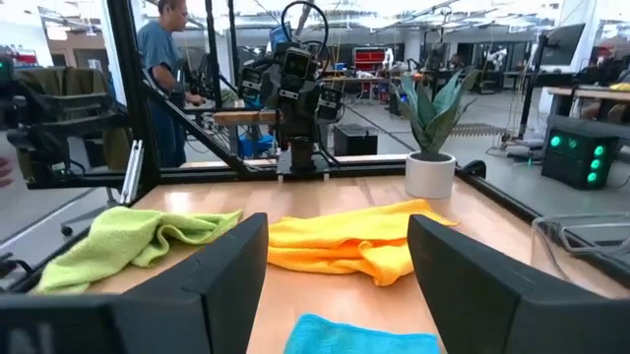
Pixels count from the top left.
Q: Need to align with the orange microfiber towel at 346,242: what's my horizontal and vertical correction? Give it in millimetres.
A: right 32, then down 173
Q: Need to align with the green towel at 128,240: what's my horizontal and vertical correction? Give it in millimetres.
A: left 261, then down 174
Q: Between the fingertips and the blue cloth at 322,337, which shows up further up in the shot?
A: the fingertips
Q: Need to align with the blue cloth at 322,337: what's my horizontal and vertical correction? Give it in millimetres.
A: left 3, then down 194
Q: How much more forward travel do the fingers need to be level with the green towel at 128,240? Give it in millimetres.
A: 271
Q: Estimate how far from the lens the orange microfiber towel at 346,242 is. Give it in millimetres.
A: 420
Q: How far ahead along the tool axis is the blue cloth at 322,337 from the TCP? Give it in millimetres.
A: 133
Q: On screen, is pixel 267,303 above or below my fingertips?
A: below
